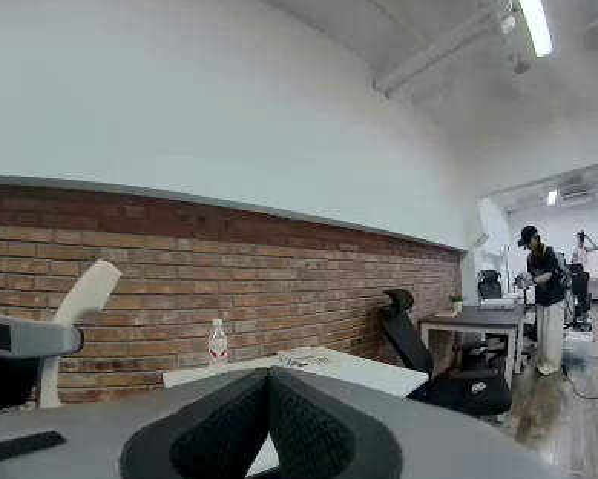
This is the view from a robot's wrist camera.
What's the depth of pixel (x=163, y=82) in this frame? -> Somewhere near 78.8 centimeters.
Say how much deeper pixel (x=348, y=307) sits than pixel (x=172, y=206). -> The gap is 51.0 centimeters.
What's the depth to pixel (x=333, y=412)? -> Looks like 6.5 centimeters.
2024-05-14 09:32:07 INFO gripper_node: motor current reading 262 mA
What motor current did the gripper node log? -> 262 mA
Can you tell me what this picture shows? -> It shows a wide-angle view of an office-like room with a brick and white wall, desks, black chairs and people in the background, with dark gripper jaws at the bottom edge.
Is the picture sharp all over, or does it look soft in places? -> It looks rather soft, with the people in the background lacking fine detail.
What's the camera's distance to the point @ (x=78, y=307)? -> Roughly 15.4 centimeters from the viewpoint.
